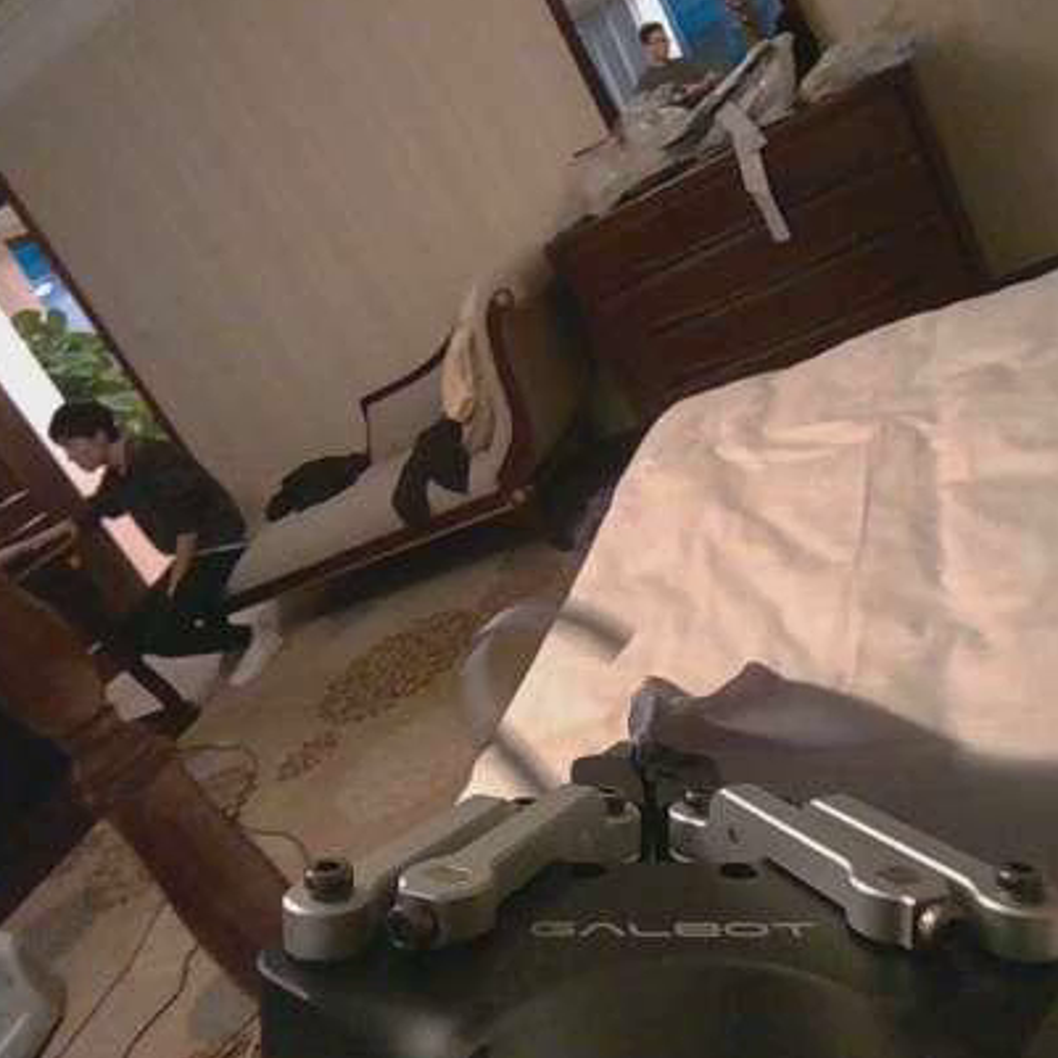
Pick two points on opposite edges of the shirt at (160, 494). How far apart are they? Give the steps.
Physical size ≈ 53.1 cm
Edge pixels: (106, 473), (244, 527)
Apparent size = √((244 − 106)² + (527 − 473)²) = 148 px
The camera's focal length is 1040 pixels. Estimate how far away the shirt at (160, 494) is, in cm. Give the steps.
Depth = focal length × physical size / apparent size = 1040 × 53.1 / 148 = 373.1 cm
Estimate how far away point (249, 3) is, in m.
3.644
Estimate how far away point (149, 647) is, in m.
3.835
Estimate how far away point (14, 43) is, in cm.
395.1
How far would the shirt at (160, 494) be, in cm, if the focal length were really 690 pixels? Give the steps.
Depth = focal length × physical size / apparent size = 690 × 53.1 / 148 = 247.6 cm
